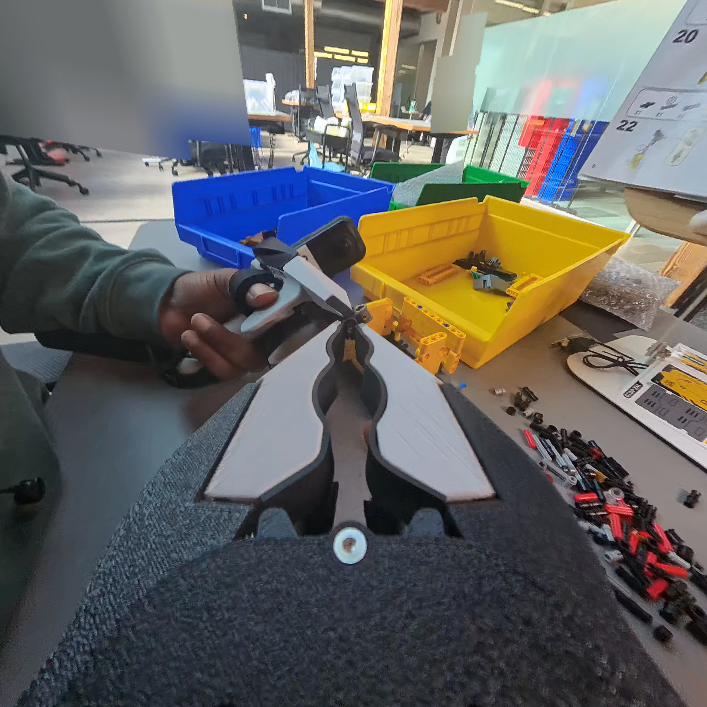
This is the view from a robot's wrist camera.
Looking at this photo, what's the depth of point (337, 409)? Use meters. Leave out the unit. 0.263
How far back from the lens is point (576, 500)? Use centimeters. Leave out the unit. 21.2
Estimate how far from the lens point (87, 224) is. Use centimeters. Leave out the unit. 235.2
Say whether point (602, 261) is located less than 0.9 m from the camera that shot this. yes
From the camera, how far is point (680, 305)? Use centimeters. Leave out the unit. 187.9
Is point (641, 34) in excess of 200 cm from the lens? yes
